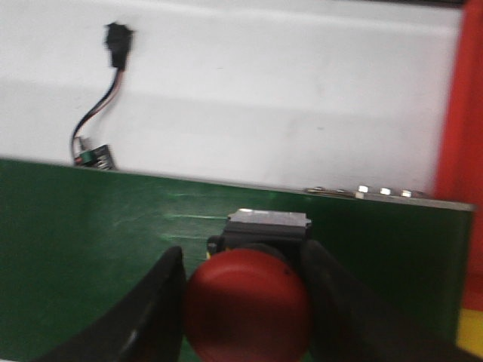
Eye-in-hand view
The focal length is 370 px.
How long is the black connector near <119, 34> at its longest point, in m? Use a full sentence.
The overall length of the black connector near <119, 34> works out to 0.037 meters.
